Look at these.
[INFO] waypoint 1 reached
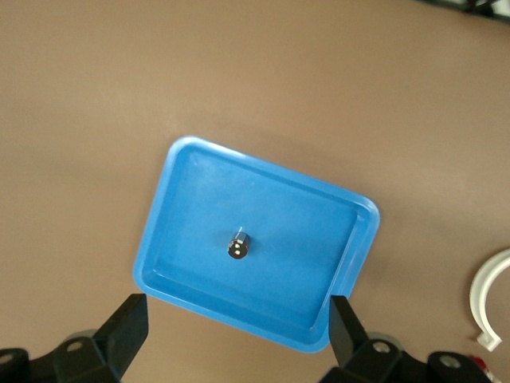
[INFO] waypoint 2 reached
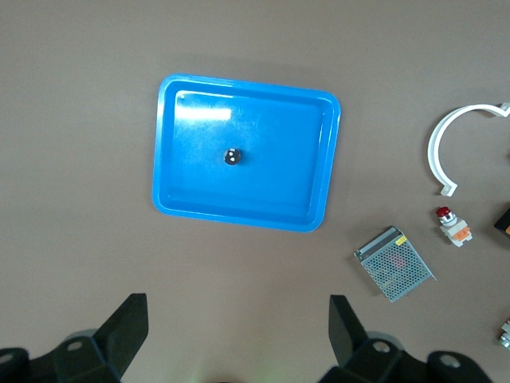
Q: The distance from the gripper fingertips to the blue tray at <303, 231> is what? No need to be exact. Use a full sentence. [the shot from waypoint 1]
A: From the fingertips, the distance to the blue tray at <303, 231> comes to 34 centimetres.
